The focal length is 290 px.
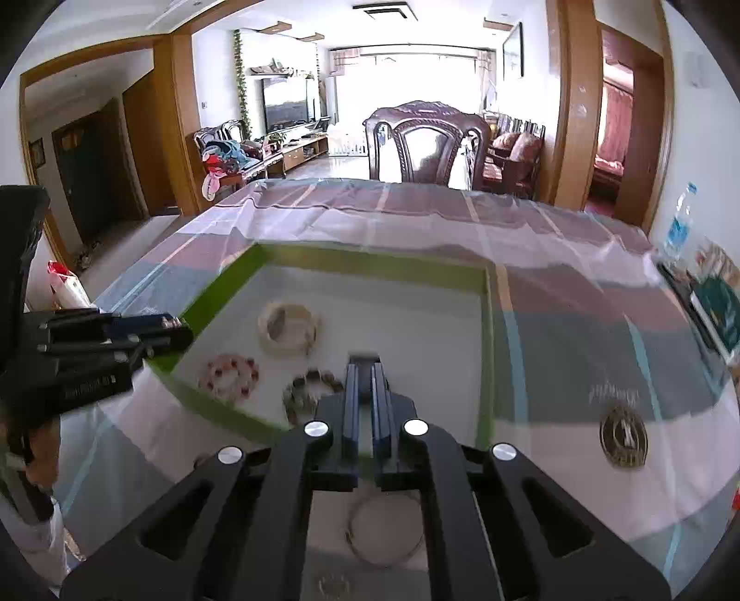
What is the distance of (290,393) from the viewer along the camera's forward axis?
24.9cm

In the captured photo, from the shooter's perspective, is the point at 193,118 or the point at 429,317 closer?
the point at 429,317

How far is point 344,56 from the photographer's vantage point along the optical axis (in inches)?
161.67

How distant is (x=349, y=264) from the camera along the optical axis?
31.6 cm

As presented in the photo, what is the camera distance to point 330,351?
0.289 metres

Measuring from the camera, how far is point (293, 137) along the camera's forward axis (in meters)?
3.909

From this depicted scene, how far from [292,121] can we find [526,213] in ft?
15.550

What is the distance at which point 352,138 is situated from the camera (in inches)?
169.46

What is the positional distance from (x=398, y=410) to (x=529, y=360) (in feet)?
0.774

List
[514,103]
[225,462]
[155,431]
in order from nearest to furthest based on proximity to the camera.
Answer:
[225,462] → [155,431] → [514,103]

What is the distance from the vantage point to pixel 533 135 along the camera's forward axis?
191.8 centimetres

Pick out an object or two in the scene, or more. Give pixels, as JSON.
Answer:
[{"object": "thin wire bangle", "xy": [384, 536]}]

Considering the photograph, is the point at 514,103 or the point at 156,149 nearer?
the point at 156,149

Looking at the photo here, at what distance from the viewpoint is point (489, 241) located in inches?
18.14

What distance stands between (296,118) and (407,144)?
4.285 m

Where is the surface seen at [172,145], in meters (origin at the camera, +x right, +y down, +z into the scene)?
(-2.197, -1.761, 2.309)

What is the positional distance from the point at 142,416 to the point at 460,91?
5956 mm

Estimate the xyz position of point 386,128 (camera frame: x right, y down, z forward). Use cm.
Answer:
(7.5, -62.6, 89.8)
